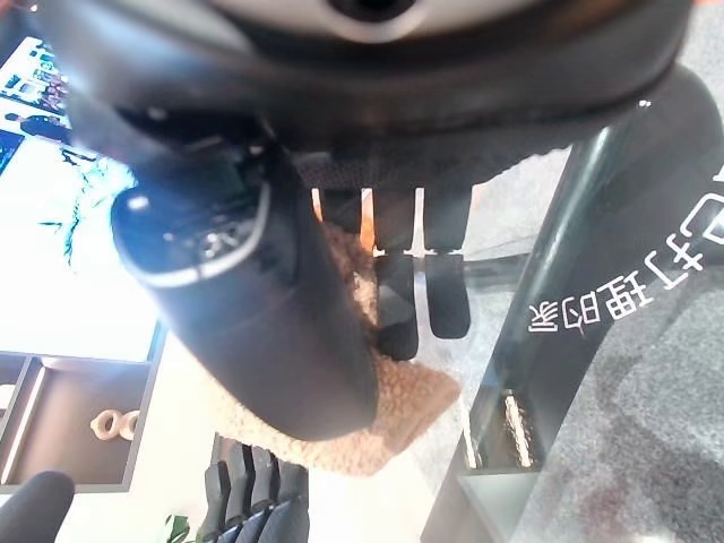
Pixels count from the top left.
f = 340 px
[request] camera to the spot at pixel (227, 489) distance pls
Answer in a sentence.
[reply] The camera depth at the spot at pixel (227, 489) is 214 millimetres.
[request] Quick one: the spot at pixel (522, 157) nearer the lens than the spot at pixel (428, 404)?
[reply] yes
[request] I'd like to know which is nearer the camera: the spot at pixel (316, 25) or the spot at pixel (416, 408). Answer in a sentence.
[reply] In this photo, of the spot at pixel (316, 25) and the spot at pixel (416, 408), the one closer to the camera is the spot at pixel (316, 25).
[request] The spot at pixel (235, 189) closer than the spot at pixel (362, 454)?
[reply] yes
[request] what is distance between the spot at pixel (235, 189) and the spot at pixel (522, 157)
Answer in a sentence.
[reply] The distance of the spot at pixel (235, 189) from the spot at pixel (522, 157) is about 51 millimetres.
